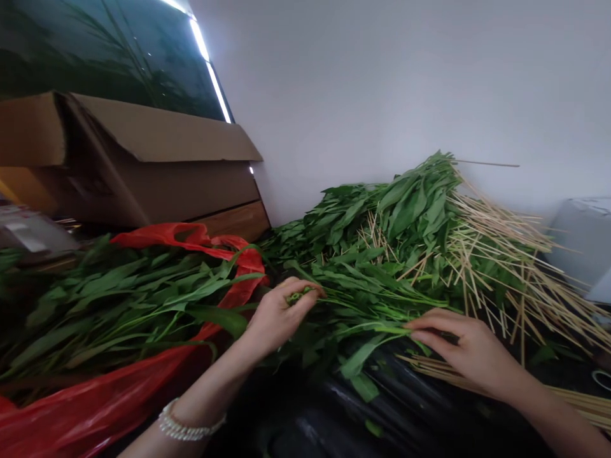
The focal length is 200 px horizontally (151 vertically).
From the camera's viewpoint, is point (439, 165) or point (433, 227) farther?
point (439, 165)

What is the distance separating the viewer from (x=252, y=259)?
0.345 metres

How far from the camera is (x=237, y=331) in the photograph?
0.240m

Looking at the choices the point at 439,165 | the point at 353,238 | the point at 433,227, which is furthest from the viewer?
the point at 353,238

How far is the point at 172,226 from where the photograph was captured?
1.252ft

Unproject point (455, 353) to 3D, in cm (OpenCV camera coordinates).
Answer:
(16.0, 17.8, 18.1)

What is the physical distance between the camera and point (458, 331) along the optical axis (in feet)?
0.618

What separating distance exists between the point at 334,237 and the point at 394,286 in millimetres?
259

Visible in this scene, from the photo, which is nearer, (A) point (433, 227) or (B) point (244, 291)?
(B) point (244, 291)

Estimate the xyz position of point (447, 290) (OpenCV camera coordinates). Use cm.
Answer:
(31.4, 18.2, 38.4)

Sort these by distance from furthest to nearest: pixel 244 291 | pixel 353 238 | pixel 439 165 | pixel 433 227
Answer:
pixel 353 238 → pixel 439 165 → pixel 433 227 → pixel 244 291

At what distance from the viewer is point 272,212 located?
0.863 m

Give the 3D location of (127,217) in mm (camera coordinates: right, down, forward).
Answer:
(-354, -29, 496)

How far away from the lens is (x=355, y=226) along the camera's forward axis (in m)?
0.578

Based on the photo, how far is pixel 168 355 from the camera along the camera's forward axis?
0.250 metres

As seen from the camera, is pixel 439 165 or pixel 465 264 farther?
pixel 439 165

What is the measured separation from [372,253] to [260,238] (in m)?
0.482

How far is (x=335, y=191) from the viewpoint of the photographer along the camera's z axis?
2.030 ft

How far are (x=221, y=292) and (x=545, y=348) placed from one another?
0.500 m

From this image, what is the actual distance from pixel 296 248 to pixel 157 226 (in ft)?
1.167

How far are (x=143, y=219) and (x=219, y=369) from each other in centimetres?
44.6

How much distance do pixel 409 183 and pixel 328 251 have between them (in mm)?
338

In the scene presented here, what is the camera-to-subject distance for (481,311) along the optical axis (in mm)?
317
